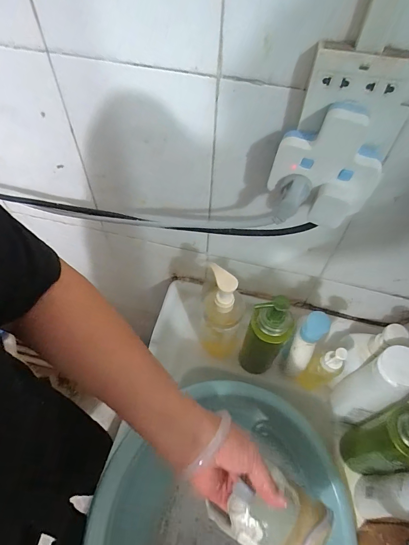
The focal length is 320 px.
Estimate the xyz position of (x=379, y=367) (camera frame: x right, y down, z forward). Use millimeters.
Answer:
(215, 117, 396)

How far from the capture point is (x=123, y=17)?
1.080 feet

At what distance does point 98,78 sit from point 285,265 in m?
0.385

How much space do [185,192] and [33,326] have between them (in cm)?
27.8

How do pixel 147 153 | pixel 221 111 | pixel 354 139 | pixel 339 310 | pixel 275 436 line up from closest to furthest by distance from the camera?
pixel 354 139 → pixel 221 111 → pixel 147 153 → pixel 275 436 → pixel 339 310

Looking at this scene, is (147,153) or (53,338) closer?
(53,338)

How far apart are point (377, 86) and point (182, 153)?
230 mm

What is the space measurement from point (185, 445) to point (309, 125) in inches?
13.69

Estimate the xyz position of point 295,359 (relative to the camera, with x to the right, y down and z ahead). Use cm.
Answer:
(14.5, 13.9, 51.2)

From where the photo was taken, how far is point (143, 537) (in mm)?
435

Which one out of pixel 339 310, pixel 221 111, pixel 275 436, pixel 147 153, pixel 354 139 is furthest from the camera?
pixel 339 310

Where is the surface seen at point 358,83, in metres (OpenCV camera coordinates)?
(0.142, -0.174, 0.297)

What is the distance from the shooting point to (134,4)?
0.317m

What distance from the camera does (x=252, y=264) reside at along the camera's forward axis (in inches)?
22.70

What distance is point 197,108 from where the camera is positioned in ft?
1.224

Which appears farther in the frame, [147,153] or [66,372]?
[147,153]

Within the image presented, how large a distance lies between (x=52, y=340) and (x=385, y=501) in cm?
45.0

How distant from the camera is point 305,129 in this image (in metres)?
0.341

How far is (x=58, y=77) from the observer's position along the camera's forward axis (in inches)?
15.52

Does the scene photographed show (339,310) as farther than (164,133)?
Yes

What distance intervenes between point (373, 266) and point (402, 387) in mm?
192

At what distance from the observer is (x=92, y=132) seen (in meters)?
0.444

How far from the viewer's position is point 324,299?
23.60 inches
